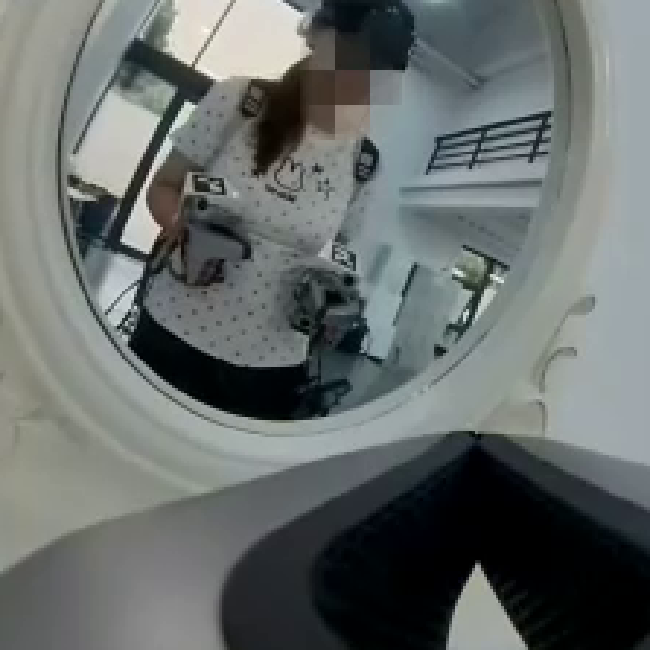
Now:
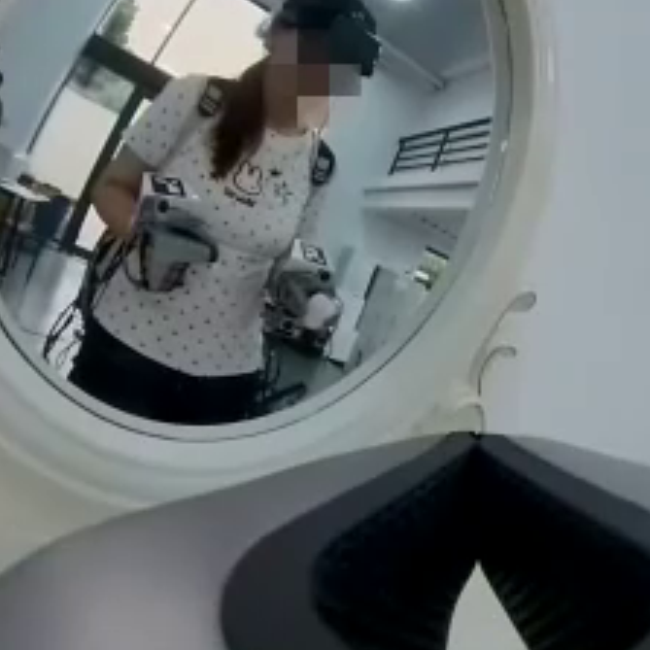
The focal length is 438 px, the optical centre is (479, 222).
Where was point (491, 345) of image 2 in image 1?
[553, 346]
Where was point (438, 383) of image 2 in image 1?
[504, 382]
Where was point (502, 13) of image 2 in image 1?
[561, 28]
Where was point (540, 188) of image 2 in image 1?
[599, 197]
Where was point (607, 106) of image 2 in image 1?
out of view
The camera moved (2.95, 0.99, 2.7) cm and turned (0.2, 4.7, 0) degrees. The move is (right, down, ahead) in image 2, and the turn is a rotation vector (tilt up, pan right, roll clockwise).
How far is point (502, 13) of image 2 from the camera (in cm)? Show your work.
In image 1: (561, 28)
Lens distortion: too large to triangulate
Estimated depth ~ 46.4 cm
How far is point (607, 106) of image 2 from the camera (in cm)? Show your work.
In image 1: out of view, so can't triangulate
Estimated depth ~ 58.2 cm
